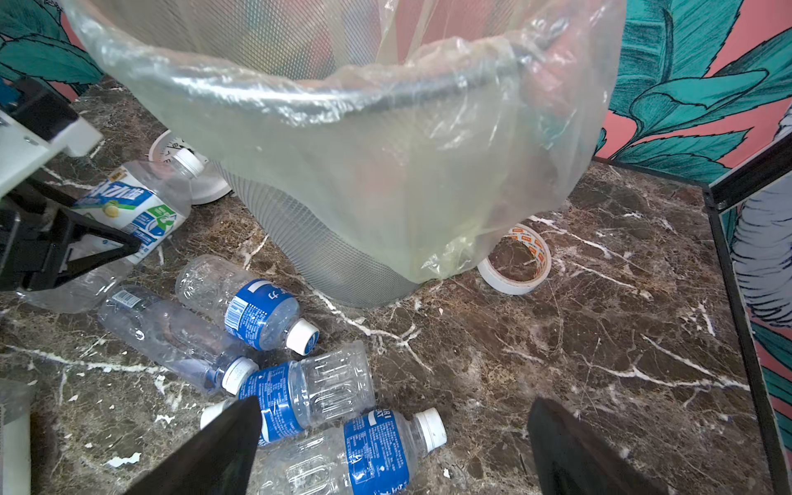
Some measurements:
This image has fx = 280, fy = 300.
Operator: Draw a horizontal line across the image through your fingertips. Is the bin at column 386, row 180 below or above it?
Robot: above
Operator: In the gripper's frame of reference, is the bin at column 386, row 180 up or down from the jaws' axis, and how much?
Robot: 0.061 meters up
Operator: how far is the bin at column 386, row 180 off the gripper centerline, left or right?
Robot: 0.001 meters left
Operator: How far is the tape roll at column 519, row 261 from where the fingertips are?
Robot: 0.345 meters
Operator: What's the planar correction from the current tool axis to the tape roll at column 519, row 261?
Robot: 0.180 meters right; 0.093 meters down
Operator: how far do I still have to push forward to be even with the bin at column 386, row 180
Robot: 0.059 meters
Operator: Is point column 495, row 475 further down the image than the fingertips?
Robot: yes
